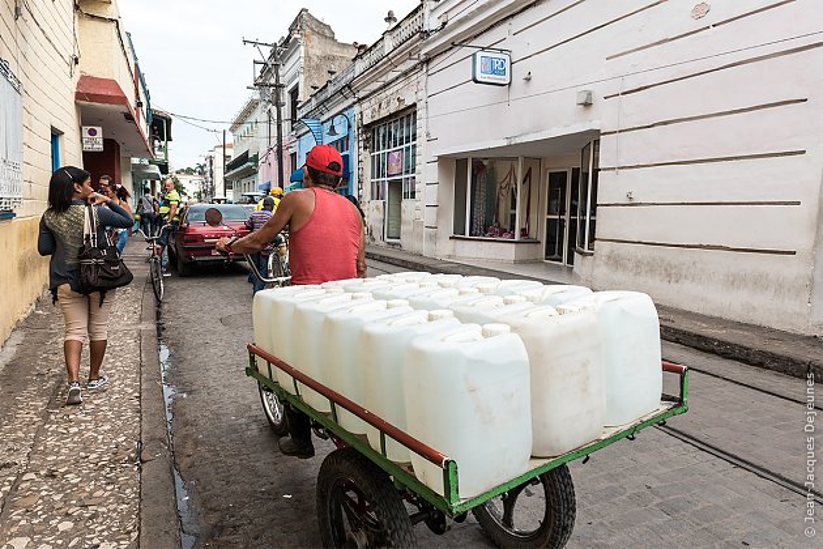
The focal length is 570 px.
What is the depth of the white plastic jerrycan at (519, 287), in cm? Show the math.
Opposite edges: (496, 288), (543, 284)
Physical size ≈ 24.4 cm
Apparent size = √((543 - 496)² + (288 - 284)²) = 47 px
Distance from the camera = focal length × physical size / apparent size = 570 × 24.4 / 47 = 295.9 cm
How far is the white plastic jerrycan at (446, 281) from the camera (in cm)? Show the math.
Opposite edges: (432, 278), (461, 280)
Physical size ≈ 17.0 cm
Apparent size = √((461 - 432)² + (280 - 278)²) = 29 px
Distance from the camera = focal length × physical size / apparent size = 570 × 17.0 / 29 = 334.1 cm
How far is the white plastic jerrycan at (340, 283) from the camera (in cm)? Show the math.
Opposite edges: (322, 287), (365, 281)
Physical size ≈ 25.6 cm
Apparent size = √((365 - 322)² + (287 - 281)²) = 43 px
Distance from the camera = focal length × physical size / apparent size = 570 × 25.6 / 43 = 339.3 cm
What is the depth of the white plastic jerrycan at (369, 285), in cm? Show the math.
Opposite edges: (343, 287), (394, 283)
Physical size ≈ 28.3 cm
Apparent size = √((394 - 343)² + (287 - 283)²) = 51 px
Distance from the camera = focal length × physical size / apparent size = 570 × 28.3 / 51 = 316.3 cm
